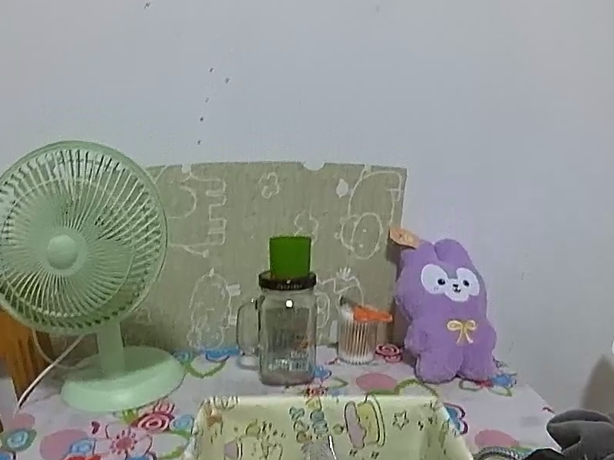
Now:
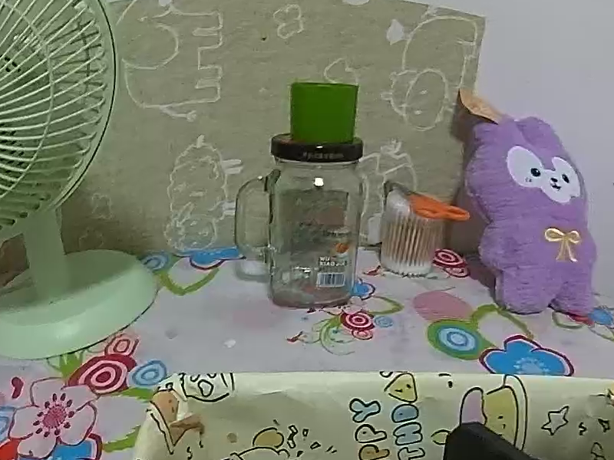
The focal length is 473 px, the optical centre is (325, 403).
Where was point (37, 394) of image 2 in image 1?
[110, 431]
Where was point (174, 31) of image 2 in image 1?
[193, 191]
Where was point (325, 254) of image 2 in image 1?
[294, 350]
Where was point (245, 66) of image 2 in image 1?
[241, 218]
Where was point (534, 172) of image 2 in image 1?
[440, 282]
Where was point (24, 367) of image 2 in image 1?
[98, 416]
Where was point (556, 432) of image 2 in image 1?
[403, 427]
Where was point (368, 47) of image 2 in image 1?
[324, 201]
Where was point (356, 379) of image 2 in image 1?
[295, 399]
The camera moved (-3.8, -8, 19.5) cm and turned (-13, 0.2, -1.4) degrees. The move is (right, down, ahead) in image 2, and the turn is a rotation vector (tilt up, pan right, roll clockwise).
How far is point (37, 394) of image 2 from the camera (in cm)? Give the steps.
In image 1: (110, 431)
Lens distortion: too large to triangulate
Depth by eye ≈ 29.9 cm
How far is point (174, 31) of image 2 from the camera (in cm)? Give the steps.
In image 1: (193, 191)
Lens distortion: too large to triangulate
Depth by eye ≈ 33.0 cm
